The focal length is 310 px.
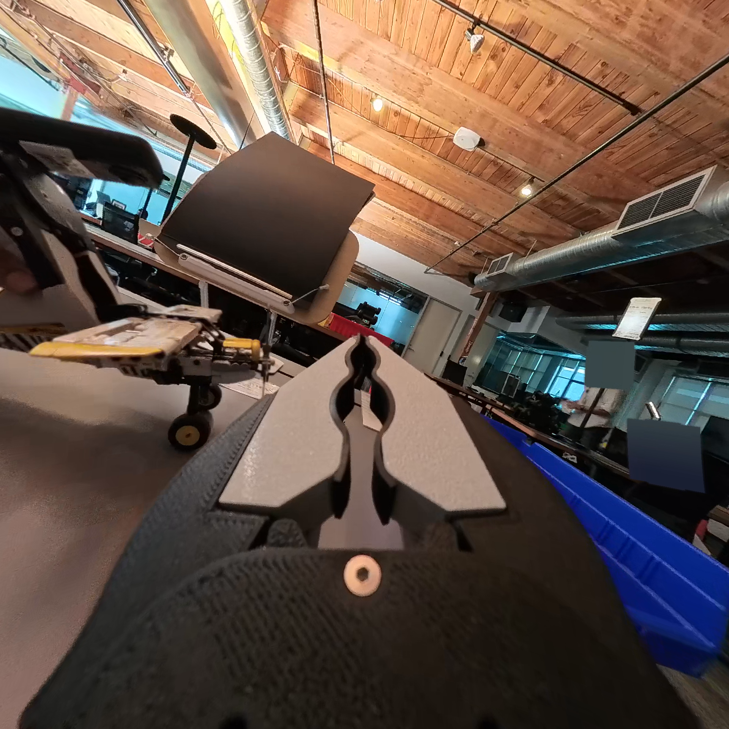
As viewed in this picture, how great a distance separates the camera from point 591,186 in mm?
3203

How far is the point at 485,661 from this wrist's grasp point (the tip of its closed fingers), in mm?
125

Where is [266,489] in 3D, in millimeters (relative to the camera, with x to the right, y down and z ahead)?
(-22, 28, 68)

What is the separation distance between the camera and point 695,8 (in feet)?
6.047

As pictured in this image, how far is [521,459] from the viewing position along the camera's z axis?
2.93 inches

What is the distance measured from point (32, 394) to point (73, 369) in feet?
0.227

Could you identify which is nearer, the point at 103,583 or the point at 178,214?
the point at 103,583

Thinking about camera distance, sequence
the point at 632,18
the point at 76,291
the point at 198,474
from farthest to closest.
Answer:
the point at 632,18
the point at 76,291
the point at 198,474

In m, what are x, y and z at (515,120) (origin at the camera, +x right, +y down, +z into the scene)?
(1.502, -2.428, 3.044)

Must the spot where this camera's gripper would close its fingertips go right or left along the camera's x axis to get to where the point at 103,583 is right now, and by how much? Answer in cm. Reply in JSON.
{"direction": "left", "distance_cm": 11.9}

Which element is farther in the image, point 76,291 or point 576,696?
point 76,291

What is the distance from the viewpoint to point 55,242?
0.735 feet

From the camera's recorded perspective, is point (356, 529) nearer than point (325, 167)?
Yes

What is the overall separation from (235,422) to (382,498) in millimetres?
45

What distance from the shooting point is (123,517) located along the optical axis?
174mm

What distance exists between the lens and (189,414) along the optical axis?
0.267 meters

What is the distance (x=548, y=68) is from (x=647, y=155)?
128.8cm

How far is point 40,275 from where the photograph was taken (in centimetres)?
21.1

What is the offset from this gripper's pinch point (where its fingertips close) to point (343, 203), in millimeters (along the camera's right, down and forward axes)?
(-48, -343, 525)

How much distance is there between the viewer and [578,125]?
290.6 cm

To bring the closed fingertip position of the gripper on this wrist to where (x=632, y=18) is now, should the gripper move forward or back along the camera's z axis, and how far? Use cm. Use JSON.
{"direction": "forward", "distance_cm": 170.2}

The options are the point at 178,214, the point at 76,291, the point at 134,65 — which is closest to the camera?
the point at 76,291

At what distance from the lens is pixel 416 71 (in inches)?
116.61

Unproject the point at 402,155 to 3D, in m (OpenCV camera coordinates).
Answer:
(0.523, -2.864, 4.191)

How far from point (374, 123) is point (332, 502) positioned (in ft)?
17.046

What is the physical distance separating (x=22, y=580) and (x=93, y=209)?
241.10 inches

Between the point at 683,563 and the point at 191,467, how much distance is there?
37.8 centimetres
